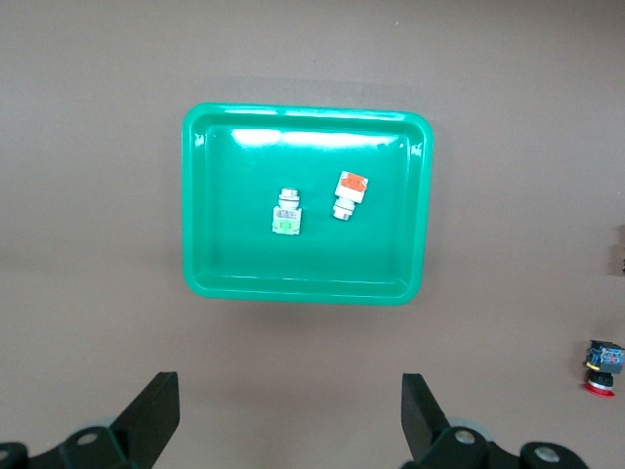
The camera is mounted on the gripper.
Which way should you move, and how far in each direction, so you point directly at the green tray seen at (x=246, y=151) (cm)?
Answer:
Left by 8.6 cm, up by 15.1 cm
After a 20 cm push forward along its pointing axis, is the end effector still shy of the green tray? True or false?
Answer:
True
